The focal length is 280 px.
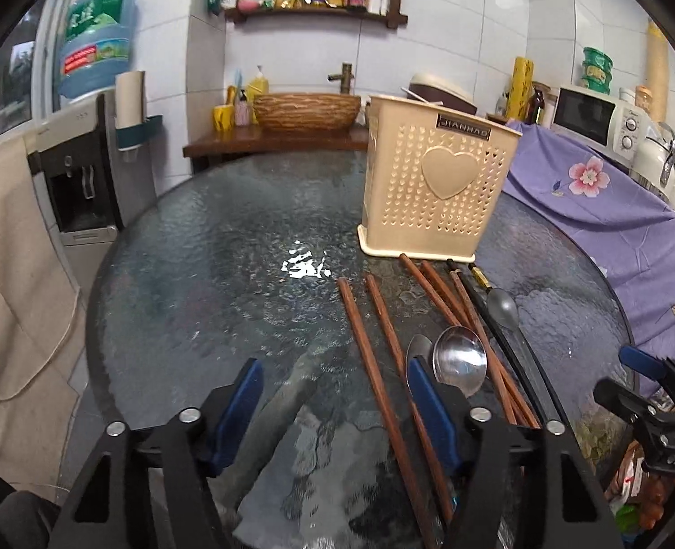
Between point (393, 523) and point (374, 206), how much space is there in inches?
9.70

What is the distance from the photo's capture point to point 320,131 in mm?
827

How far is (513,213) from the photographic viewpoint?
0.464 m

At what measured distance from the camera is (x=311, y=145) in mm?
777

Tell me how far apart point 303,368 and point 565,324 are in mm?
279

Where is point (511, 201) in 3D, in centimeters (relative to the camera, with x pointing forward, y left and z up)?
(52.2, -39.2, 16.9)

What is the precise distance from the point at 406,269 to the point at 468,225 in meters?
0.083

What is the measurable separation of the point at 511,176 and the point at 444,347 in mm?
833

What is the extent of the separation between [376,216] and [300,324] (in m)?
0.125

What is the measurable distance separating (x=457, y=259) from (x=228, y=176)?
16.11 inches

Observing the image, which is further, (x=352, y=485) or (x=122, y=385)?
(x=122, y=385)

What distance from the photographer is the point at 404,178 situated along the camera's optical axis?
229 millimetres

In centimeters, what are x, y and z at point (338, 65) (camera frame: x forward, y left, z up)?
(97.0, -0.5, 93.3)

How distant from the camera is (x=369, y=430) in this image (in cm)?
14.3

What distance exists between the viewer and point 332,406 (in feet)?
0.505

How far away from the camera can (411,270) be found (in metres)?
0.260

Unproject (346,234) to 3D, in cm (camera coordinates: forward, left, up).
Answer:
(31.5, -1.0, 4.5)

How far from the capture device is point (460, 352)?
15.8cm

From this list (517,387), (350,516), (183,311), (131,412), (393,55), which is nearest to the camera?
(350,516)

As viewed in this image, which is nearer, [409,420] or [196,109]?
[409,420]

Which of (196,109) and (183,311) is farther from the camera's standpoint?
(196,109)

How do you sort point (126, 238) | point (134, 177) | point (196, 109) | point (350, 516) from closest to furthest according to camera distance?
point (350, 516) < point (126, 238) < point (134, 177) < point (196, 109)

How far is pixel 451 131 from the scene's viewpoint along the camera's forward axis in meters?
0.198
